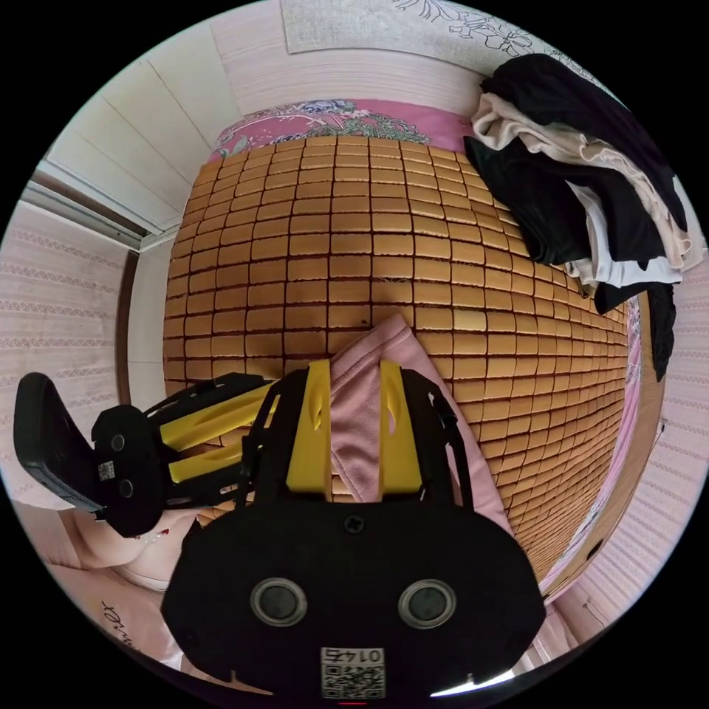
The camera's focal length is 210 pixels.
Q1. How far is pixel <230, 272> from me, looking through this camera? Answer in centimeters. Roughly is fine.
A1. 18

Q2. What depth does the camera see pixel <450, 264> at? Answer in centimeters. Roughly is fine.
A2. 19

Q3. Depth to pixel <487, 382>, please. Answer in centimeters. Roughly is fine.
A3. 19

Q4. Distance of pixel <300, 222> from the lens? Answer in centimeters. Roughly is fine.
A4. 18

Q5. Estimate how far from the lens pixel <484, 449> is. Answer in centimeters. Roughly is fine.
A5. 20

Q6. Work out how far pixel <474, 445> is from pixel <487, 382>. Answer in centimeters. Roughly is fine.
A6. 7

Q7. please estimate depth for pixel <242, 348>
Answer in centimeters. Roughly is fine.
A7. 19

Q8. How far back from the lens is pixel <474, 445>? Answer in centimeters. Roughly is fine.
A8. 19

